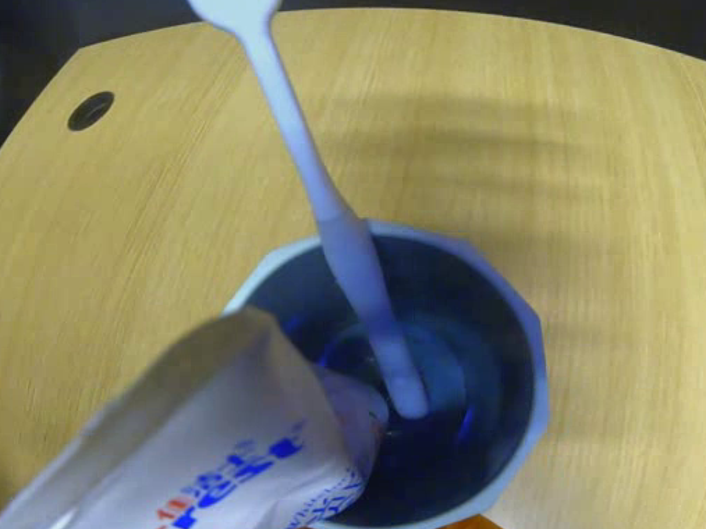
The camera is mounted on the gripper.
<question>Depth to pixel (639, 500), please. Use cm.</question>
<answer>Maybe 16.6 cm.</answer>
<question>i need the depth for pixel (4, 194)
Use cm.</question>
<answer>34.4 cm, roughly.</answer>
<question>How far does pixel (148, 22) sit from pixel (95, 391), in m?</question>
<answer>It's about 0.426 m.</answer>
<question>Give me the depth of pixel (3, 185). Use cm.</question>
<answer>The camera is 35.0 cm from pixel (3, 185).</answer>
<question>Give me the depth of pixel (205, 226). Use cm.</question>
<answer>I'd say 27.6 cm.</answer>
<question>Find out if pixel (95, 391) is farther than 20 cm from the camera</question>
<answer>Yes</answer>
